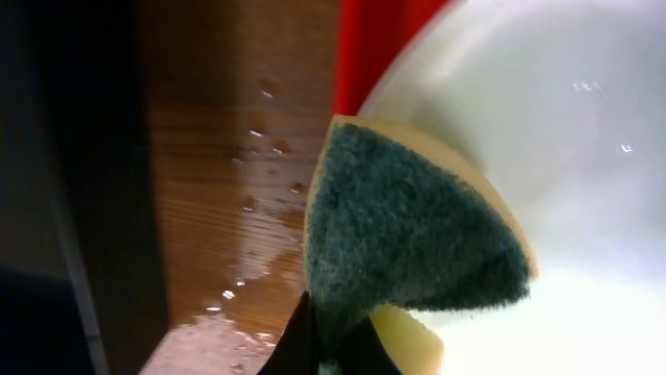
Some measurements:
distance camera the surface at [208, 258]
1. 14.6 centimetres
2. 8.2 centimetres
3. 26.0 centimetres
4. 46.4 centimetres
1.
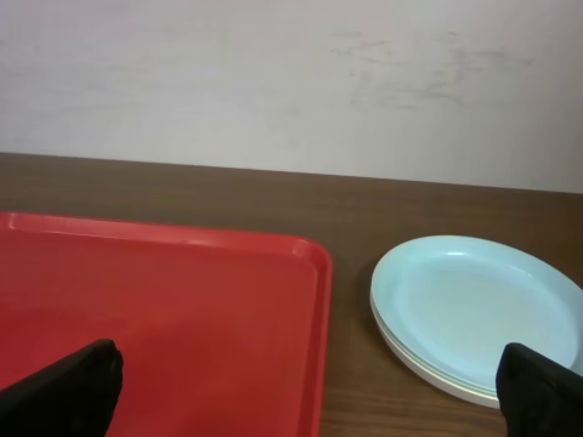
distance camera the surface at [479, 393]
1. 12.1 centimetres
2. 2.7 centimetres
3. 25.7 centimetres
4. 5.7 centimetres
3.
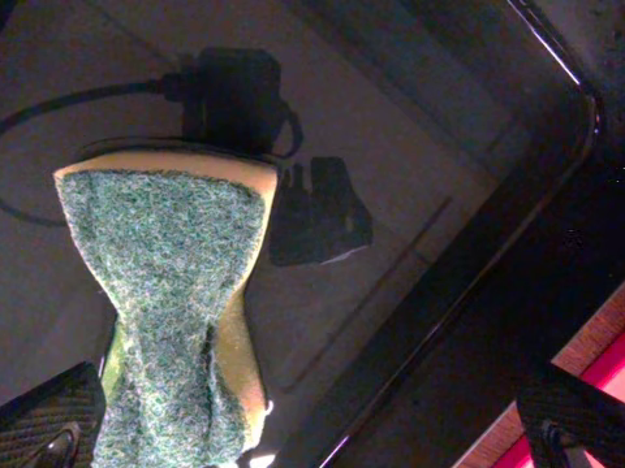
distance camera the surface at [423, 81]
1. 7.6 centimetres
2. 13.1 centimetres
2.
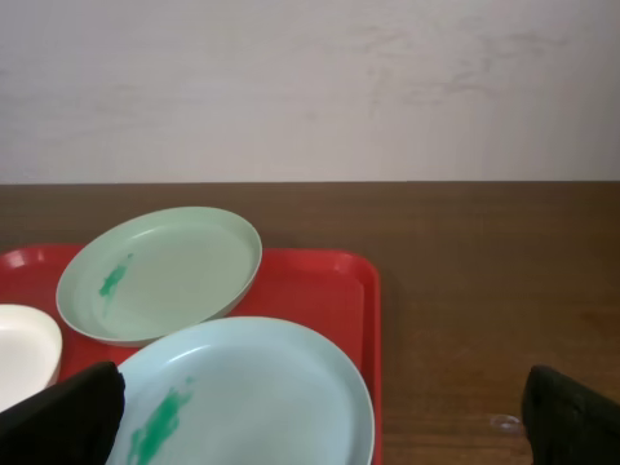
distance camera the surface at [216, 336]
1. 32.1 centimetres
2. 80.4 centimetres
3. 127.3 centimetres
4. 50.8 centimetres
1.
